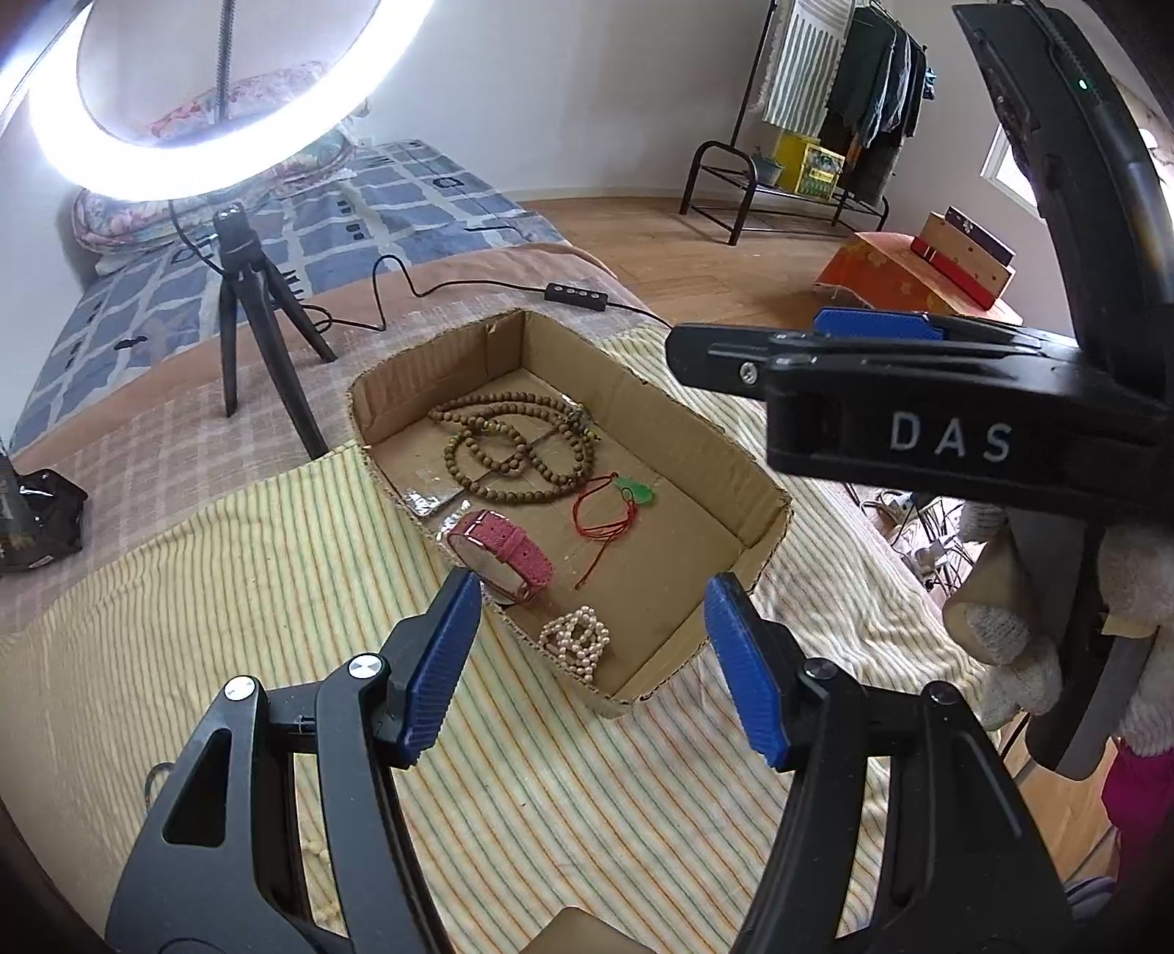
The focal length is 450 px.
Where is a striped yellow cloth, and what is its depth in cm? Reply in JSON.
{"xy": [646, 820], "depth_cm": 18.6}
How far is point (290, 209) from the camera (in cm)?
66.3
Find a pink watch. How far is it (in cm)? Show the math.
Location: (491, 544)
Edges: (462, 519), (541, 588)
Apparent size = √((541 - 462)² + (588 - 519)²) = 105 px
Real size ≈ 5.5 cm
Depth = focal length × real size / apparent size = 450 × 5.5 / 105 = 23.6 cm
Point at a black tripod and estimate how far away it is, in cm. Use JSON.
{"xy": [254, 282], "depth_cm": 22.7}
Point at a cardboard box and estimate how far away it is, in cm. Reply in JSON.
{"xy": [719, 514], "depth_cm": 30.9}
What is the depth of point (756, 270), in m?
1.452
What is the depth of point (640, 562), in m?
0.283
